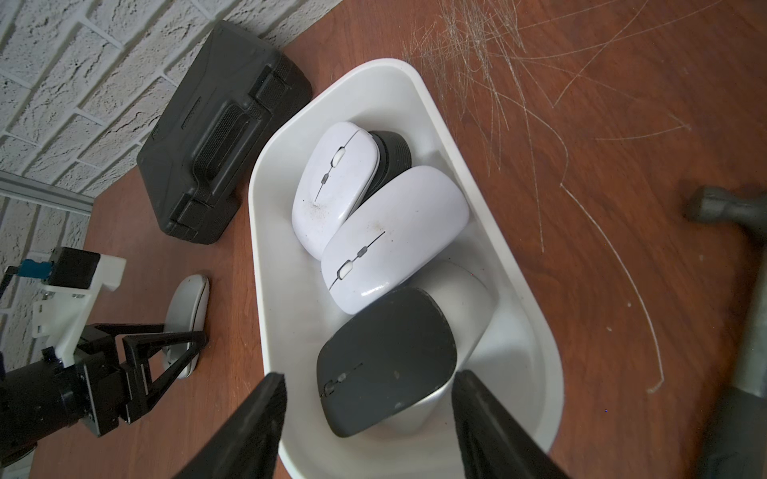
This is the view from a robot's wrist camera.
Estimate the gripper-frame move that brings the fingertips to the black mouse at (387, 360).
Right 0.9 cm, then down 3.8 cm, then forward 4.3 cm
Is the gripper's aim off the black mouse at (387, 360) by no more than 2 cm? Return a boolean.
False
